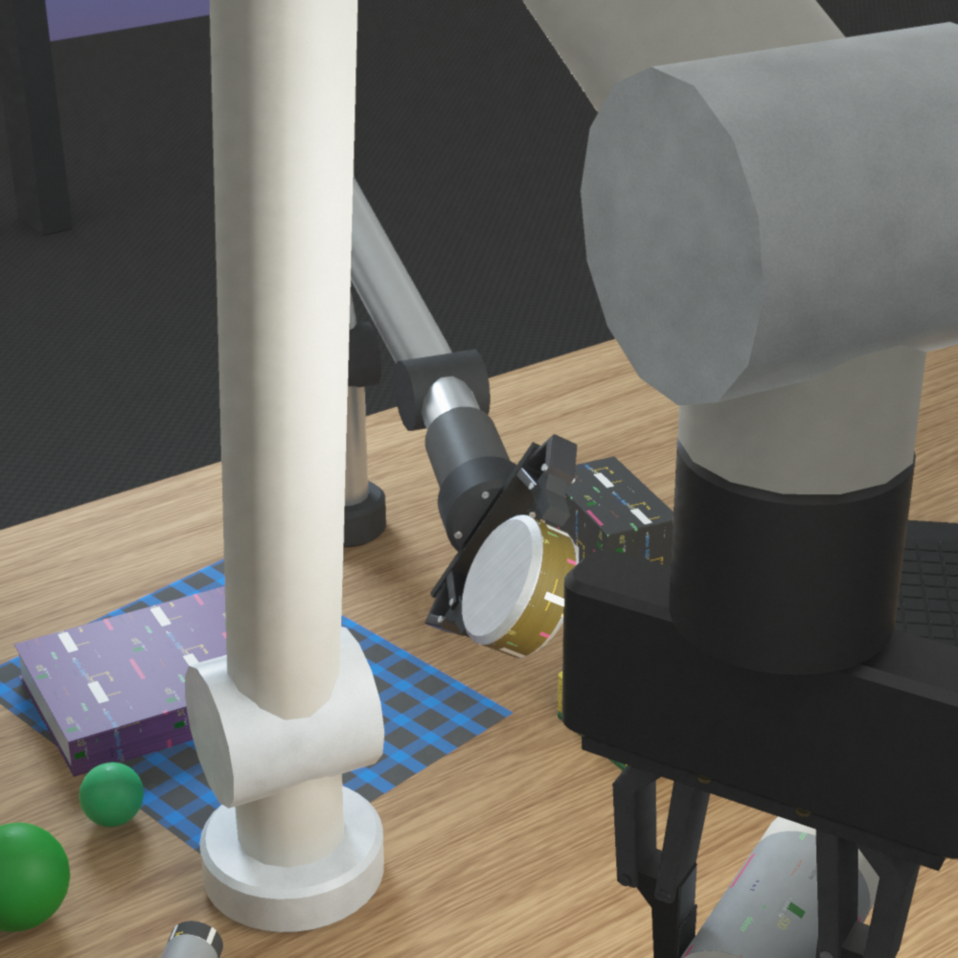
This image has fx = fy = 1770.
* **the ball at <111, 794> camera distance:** 1174 mm.
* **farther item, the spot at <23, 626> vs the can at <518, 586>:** The spot at <23, 626>.
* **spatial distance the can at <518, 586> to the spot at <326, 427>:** 191 mm.
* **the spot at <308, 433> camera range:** 931 mm.
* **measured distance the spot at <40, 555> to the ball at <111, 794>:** 389 mm.
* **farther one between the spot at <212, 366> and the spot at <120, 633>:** The spot at <212, 366>.
